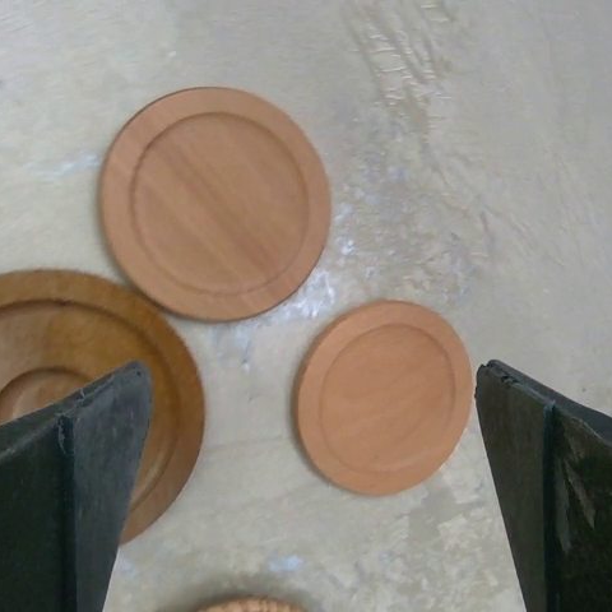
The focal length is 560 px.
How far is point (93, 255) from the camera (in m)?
0.204
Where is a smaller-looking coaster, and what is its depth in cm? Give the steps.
Position in the image: (385, 381)
Endpoints: (383, 302), (383, 494)
Apparent size = 494 - 302 = 192 px
Actual size ≈ 8.9 cm
Depth = focal length × actual size / apparent size = 560 × 8.9 / 192 = 26.0 cm
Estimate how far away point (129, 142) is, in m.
0.200
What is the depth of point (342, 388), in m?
0.245
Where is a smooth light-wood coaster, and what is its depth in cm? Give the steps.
Position in the image: (212, 184)
Endpoints: (131, 120), (297, 286)
Apparent size = √((297 - 131)² + (286 - 120)²) = 235 px
Actual size ≈ 8.9 cm
Depth = focal length × actual size / apparent size = 560 × 8.9 / 235 = 21.2 cm
